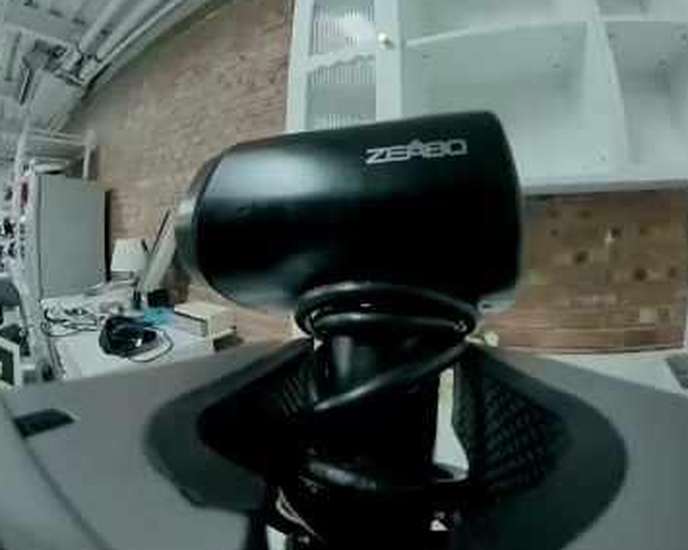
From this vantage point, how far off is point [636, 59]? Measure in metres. 0.343 metres.
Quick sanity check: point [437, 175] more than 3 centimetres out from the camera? Yep.
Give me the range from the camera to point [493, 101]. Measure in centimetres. 59.7 centimetres.
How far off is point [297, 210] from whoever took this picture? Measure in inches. 3.7 inches.
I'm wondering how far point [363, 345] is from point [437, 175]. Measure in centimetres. 6.0 centimetres.
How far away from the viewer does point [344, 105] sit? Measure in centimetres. 56.7 centimetres.
